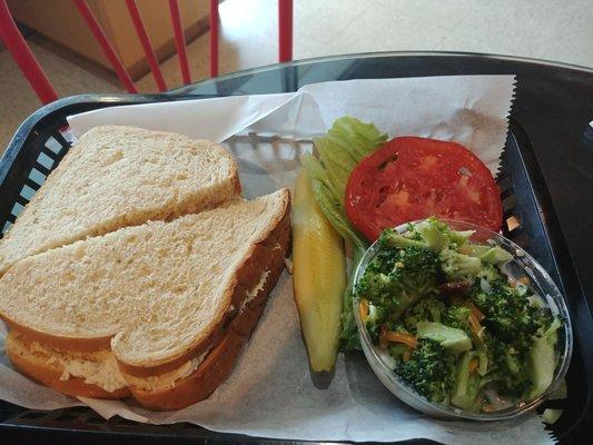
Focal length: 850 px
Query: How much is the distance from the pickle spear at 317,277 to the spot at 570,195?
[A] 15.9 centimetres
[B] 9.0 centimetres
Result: [A]
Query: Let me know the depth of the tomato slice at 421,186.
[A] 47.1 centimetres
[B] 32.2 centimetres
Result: [A]
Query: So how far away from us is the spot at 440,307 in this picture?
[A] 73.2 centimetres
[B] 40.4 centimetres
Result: [B]
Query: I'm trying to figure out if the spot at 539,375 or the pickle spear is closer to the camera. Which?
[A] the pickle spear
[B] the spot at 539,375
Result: [B]
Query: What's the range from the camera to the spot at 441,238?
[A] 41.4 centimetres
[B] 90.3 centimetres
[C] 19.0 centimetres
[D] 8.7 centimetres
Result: [A]
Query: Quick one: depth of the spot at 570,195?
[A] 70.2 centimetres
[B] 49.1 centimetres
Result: [B]
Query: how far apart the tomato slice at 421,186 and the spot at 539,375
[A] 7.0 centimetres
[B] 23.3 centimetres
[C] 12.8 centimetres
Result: [C]
